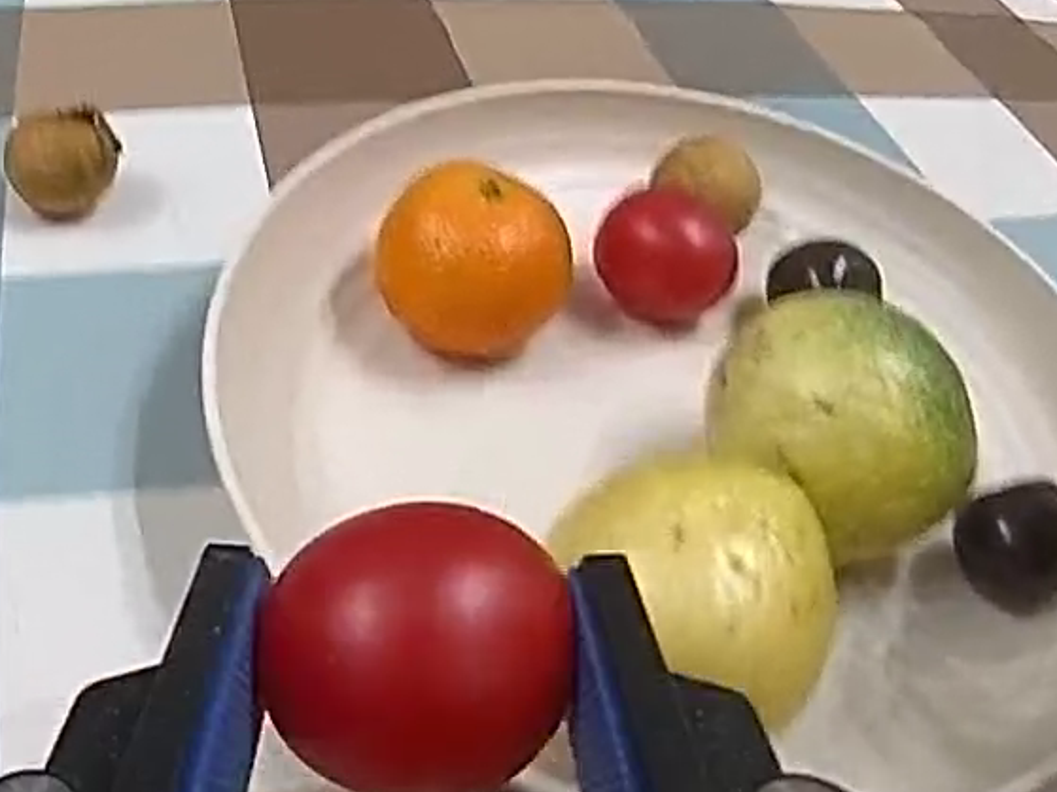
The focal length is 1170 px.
**Question:** Moving the center of a region of interest from the red tomato at x=420, y=630 over to the small brown fruit at x=63, y=159, is the horizontal move to the left or right? Answer in JSON.
**Answer:** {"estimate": "left"}

**Question:** Towing the orange at x=471, y=254 and the red tomato at x=420, y=630 away from the lens together, is the orange at x=471, y=254 the trailing one? Answer in JSON.
**Answer:** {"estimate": "no"}

**Question:** After rotating the frame by 180°, which direction from the orange at x=471, y=254, left or right, would you look to find the small brown fruit at x=63, y=159? Answer in JSON.
**Answer:** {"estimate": "right"}

